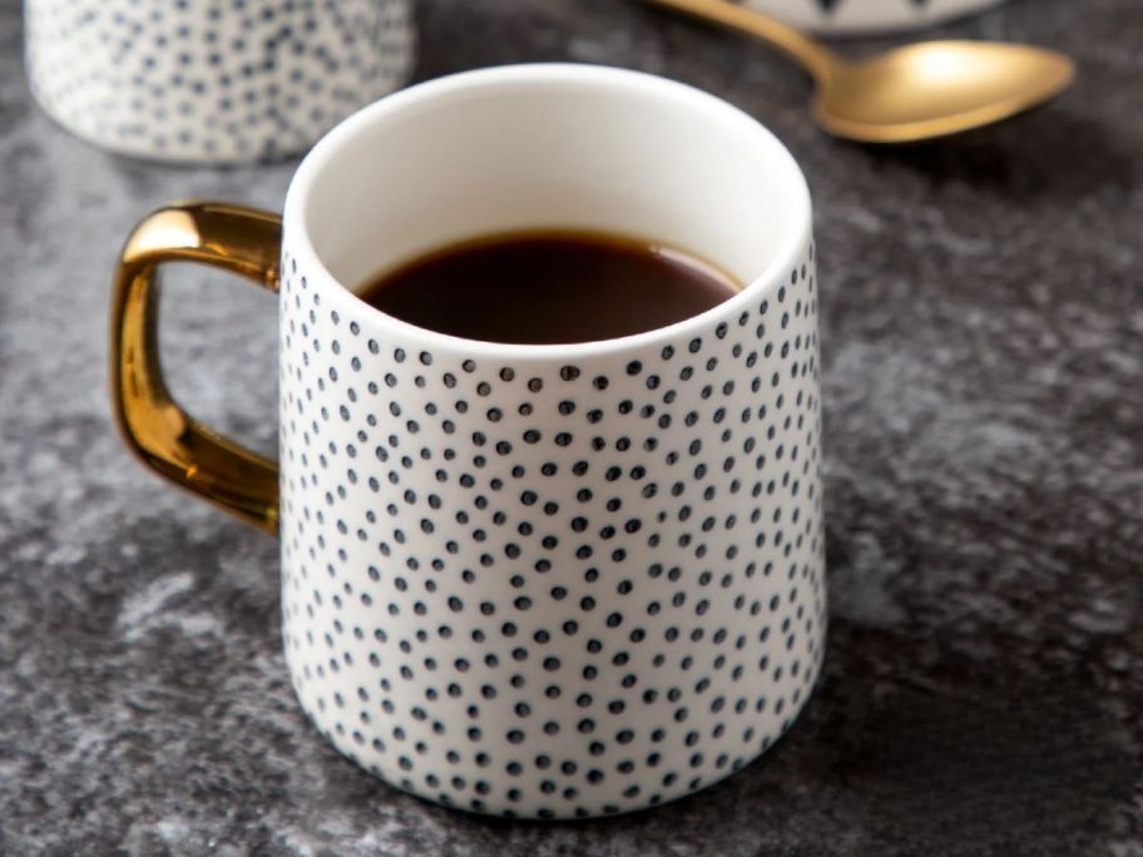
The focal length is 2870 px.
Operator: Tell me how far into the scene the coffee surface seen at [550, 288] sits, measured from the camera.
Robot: roughly 459 mm
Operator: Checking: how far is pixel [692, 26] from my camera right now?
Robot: roughly 622 mm
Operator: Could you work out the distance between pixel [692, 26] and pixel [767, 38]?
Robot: roughly 22 mm
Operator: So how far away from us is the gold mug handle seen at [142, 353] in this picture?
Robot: roughly 449 mm
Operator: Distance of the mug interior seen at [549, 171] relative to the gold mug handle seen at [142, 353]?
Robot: roughly 71 mm
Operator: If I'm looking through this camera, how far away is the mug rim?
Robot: roughly 444 mm
